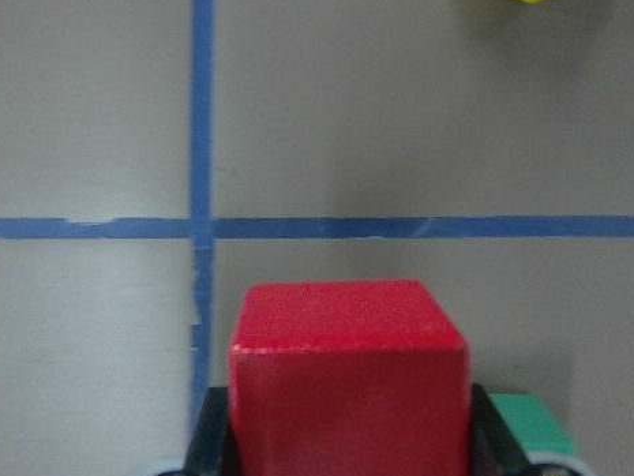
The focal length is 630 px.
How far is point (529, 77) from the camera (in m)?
0.289
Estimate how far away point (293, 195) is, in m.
0.296
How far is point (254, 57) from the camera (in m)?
0.289
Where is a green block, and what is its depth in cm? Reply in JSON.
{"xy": [524, 412], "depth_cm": 28.3}
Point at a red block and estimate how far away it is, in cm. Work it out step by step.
Location: (351, 382)
Endpoints: (231, 399), (469, 399)
Size in the image = 469 − 231 = 238 px
Real size ≈ 5.1 cm
Depth = focal length × real size / size in the image = 630 × 5.1 / 238 = 13.5 cm
